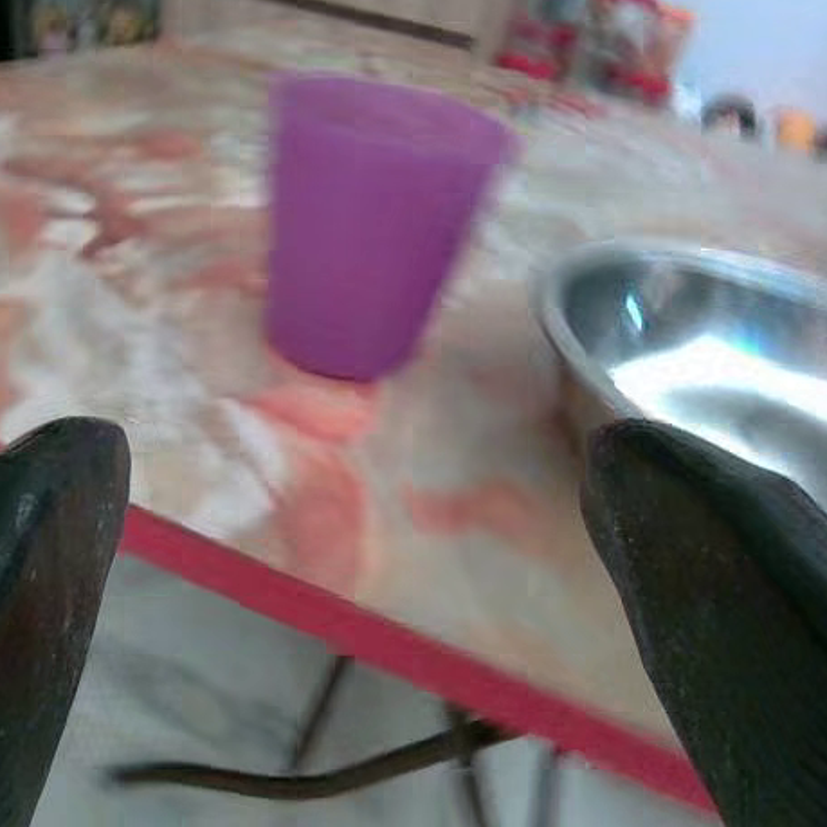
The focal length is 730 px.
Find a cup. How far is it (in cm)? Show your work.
Location: (375, 222)
Endpoints: (271, 225), (467, 233)
Apparent size = sqrt((467 - 271)^2 + (233 - 225)^2) = 196 px
Real size: about 5.9 cm
Depth = focal length * real size / apparent size = 730 * 5.9 / 196 = 22.0 cm
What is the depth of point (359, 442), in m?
0.219
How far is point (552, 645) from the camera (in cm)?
16.9
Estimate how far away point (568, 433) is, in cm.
23.3
